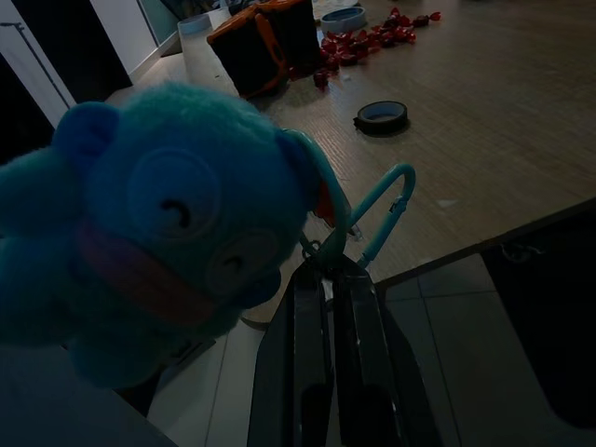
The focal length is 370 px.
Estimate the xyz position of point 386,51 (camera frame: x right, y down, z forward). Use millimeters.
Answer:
(122, -240, 525)

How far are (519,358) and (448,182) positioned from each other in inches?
30.74

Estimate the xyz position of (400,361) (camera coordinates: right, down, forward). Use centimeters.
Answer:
(1.9, 2.6, 7.1)

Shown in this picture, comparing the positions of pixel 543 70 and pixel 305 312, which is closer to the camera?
pixel 305 312

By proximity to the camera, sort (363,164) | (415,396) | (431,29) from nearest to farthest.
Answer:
1. (415,396)
2. (363,164)
3. (431,29)

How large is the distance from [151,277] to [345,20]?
64.6 centimetres

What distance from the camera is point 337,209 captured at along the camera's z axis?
0.099 metres

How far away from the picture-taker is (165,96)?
0.312ft

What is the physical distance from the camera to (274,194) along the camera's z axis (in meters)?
0.094

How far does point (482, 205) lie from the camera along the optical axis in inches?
9.72

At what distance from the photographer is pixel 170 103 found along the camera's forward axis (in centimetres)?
9.4

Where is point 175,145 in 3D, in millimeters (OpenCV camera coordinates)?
(-29, -18, 89)

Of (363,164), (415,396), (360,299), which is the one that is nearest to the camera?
(415,396)

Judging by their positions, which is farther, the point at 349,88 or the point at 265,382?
the point at 349,88

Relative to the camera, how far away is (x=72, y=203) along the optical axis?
0.301ft

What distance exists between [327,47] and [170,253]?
0.553m

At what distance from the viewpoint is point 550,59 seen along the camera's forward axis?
1.271ft

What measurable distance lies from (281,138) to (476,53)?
1.463 feet

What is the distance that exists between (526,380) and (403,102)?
739mm

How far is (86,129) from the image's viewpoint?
0.092 meters

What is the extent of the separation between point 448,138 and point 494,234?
0.407 ft

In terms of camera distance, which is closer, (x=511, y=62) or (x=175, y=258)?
(x=175, y=258)

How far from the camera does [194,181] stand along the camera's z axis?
88 millimetres
